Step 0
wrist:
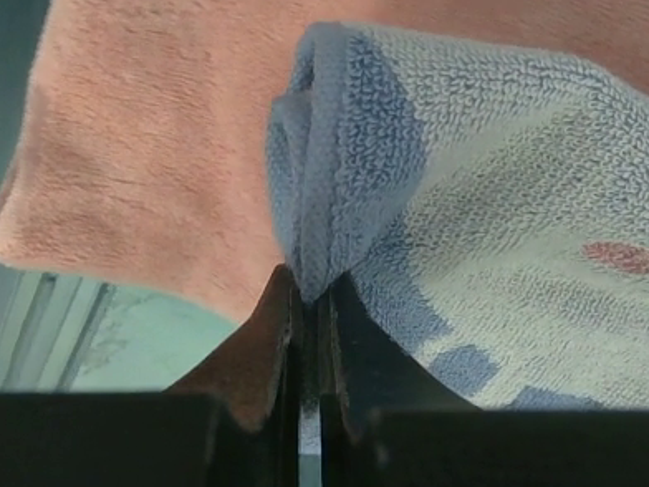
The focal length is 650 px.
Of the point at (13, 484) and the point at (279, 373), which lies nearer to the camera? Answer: the point at (13, 484)
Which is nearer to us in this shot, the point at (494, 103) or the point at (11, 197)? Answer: the point at (494, 103)
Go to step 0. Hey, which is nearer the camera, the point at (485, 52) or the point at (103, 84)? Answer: the point at (485, 52)
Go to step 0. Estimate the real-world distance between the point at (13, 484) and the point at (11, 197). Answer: approx. 169 mm
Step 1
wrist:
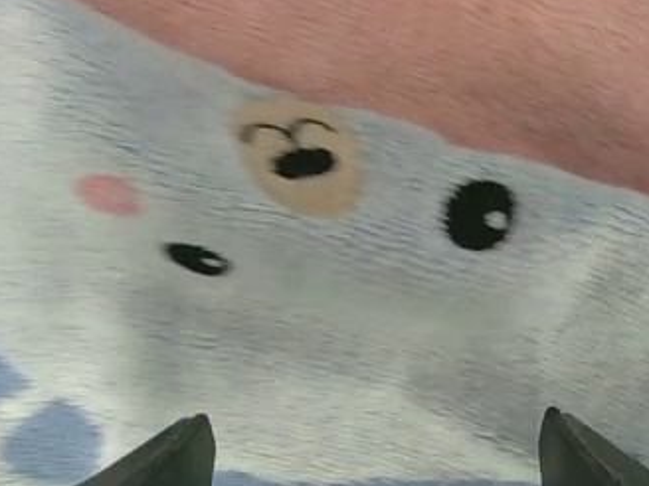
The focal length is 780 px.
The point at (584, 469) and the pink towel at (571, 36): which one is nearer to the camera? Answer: the point at (584, 469)
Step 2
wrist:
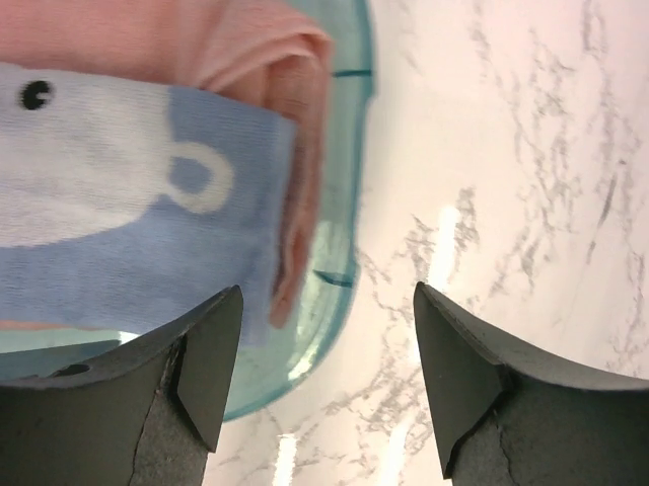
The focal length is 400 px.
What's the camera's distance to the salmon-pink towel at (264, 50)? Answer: approx. 167 mm
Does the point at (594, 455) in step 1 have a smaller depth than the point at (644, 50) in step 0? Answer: yes
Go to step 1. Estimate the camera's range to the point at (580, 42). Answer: approx. 159 mm
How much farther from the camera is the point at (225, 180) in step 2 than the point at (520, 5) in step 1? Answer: 24 mm
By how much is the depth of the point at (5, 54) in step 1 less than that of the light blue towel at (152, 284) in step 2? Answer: 41 mm
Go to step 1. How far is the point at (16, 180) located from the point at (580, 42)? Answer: approx. 118 mm
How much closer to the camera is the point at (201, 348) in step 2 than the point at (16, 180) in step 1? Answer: 60 mm
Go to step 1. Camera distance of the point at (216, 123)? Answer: approx. 163 mm
